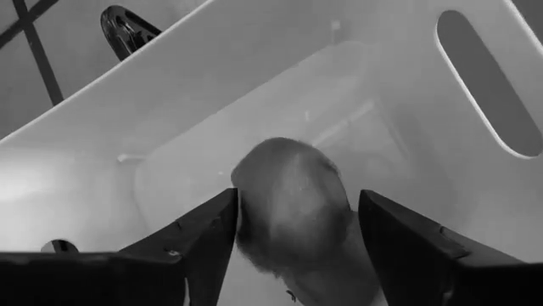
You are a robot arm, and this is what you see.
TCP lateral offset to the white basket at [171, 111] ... left: 6.4 centimeters
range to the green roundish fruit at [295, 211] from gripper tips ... 1.0 centimeters
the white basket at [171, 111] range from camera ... 14.4 centimeters
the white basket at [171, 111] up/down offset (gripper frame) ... up: 2.9 centimeters
